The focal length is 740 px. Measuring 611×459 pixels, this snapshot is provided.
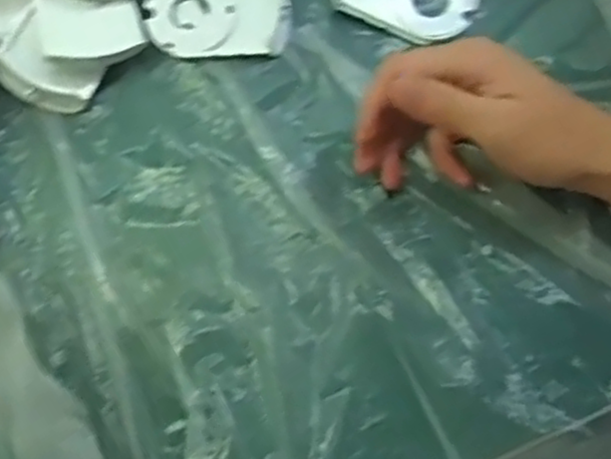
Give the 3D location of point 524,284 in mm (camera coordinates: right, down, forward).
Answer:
(112, 28, 390)

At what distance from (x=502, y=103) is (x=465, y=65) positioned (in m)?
0.032

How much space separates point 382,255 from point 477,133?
3.36 inches

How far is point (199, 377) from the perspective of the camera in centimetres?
38.2

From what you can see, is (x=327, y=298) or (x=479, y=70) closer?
(x=479, y=70)

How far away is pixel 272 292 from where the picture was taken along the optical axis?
15.29 inches

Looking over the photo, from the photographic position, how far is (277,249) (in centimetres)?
40.6

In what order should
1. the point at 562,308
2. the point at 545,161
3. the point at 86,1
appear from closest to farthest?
the point at 545,161
the point at 562,308
the point at 86,1

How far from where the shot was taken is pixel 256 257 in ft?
1.325

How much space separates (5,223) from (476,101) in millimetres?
260

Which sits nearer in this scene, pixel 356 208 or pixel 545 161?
pixel 545 161

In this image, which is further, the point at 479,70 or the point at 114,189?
the point at 114,189

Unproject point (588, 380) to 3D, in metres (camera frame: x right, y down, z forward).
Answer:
(0.141, 0.075, 0.384)

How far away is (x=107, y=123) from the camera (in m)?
0.428

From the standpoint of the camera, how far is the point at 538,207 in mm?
408

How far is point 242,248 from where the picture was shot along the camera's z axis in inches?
15.95

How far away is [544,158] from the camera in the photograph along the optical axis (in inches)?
13.70

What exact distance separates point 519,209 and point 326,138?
4.40 inches

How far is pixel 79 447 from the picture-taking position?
0.373m

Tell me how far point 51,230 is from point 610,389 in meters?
0.305

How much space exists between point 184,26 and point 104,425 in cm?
22.9

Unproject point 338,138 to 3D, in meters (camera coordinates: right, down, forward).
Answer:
(0.018, -0.051, 0.414)

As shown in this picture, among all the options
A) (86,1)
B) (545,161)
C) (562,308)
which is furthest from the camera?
(86,1)
